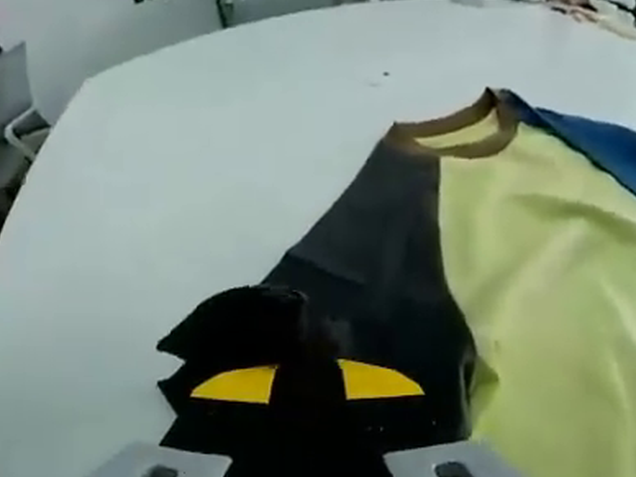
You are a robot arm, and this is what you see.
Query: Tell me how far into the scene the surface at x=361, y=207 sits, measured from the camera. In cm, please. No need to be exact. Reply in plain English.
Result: The camera is 22 cm from the surface at x=361, y=207.
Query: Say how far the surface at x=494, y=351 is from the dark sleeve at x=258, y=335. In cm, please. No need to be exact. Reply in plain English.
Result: I'd say 10 cm.
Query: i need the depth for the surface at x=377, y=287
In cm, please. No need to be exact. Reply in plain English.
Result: That's 18 cm.
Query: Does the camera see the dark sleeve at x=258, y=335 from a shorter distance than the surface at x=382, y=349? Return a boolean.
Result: True
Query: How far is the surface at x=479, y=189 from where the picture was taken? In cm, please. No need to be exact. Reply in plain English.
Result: Maybe 22 cm.
